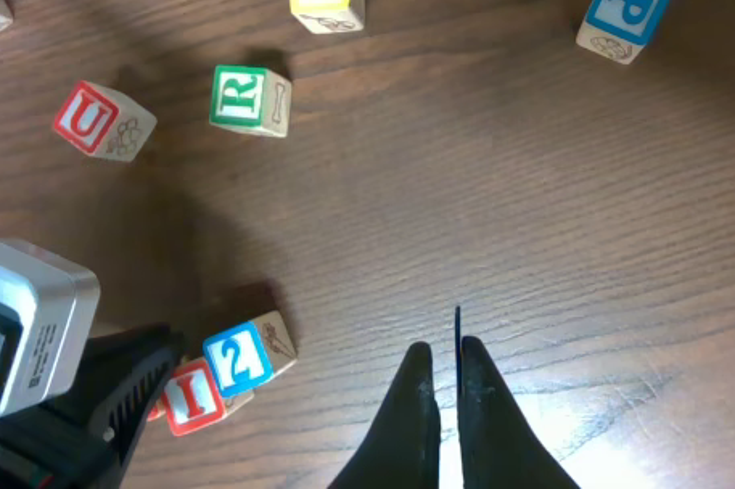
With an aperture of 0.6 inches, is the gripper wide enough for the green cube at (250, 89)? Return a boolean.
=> false
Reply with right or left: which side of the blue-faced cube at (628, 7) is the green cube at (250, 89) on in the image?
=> left
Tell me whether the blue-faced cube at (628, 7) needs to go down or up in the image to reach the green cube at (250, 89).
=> down
